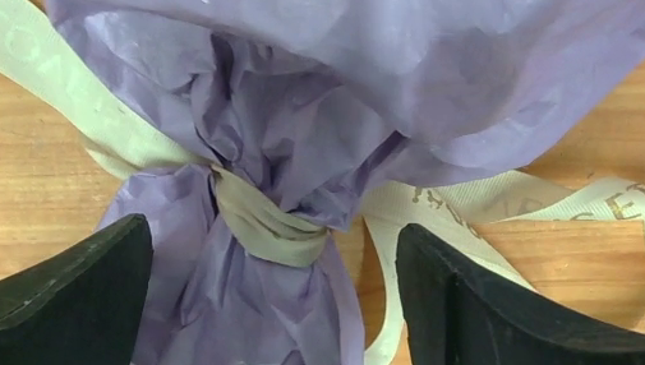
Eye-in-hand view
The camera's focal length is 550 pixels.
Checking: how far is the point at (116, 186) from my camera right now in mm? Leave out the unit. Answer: 184
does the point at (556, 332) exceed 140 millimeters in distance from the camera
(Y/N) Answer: N
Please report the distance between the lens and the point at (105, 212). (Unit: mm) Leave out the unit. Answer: 182
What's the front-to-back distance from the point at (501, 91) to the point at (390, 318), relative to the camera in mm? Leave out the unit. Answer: 99
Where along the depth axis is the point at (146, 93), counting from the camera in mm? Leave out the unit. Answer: 128
